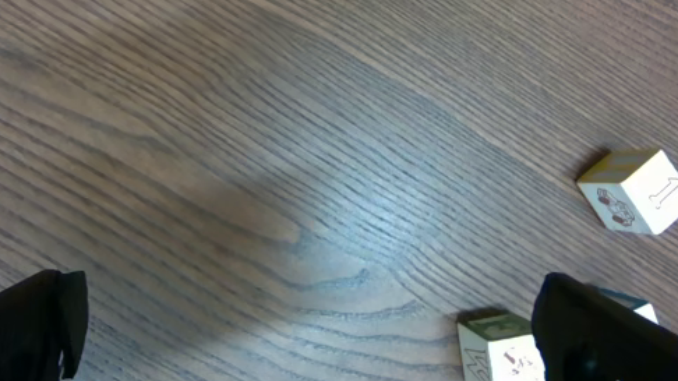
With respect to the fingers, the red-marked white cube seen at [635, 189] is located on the right.
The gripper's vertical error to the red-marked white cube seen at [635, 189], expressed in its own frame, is 0.043 m down.
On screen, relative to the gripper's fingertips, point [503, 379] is lower.
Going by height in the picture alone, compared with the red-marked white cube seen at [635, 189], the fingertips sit lower.
